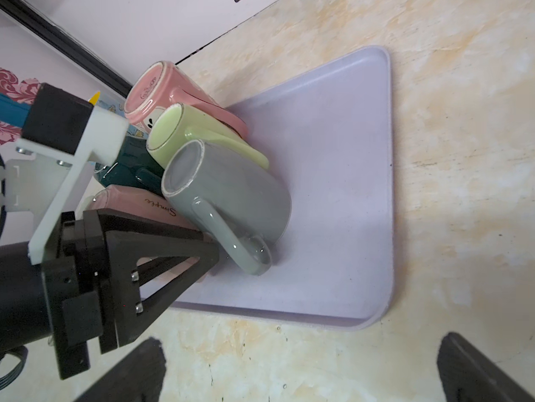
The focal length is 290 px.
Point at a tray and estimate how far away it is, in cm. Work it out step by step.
Position in the image: (319, 121)
Opposite edges: (280, 320), (309, 71)
Span in the image = sqrt((309 - 280)^2 + (320 - 71)^2) = 251 px
Physical span: about 27.5 cm
Distance from the camera = focal length * physical span / span in the image = 290 * 27.5 / 251 = 31.8 cm
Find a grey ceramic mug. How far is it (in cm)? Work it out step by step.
Position in the image: (220, 190)
Opposite edges: (177, 150), (277, 240)
Span in the image = sqrt((277 - 177)^2 + (240 - 150)^2) = 135 px
Physical span: about 12.0 cm
Distance from the camera = focal length * physical span / span in the image = 290 * 12.0 / 135 = 25.8 cm
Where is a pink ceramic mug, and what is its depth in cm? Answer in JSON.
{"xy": [163, 87], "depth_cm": 32.3}
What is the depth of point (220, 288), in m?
0.303
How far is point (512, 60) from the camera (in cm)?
23.8
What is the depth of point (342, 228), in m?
0.253
